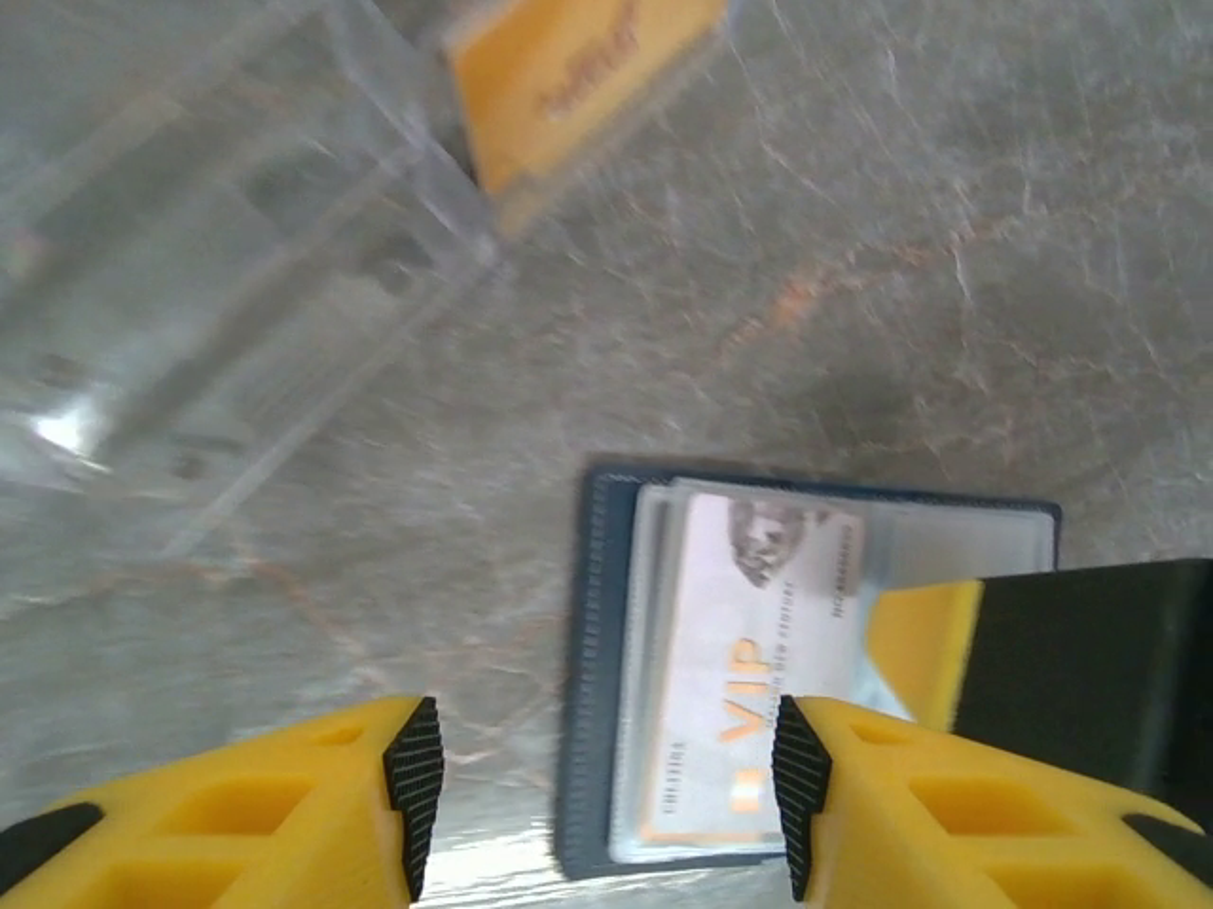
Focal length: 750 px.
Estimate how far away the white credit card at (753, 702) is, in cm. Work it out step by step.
Physical size: about 9.1 cm
Edges: (735, 844), (779, 500)
Size in pixels = sqrt((779 - 735)^2 + (844 - 500)^2) = 347 px
Depth = focal length * physical size / size in pixels = 750 * 9.1 / 347 = 19.7 cm
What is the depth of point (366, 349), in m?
0.173
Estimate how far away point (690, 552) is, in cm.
18.9
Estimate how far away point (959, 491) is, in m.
0.229
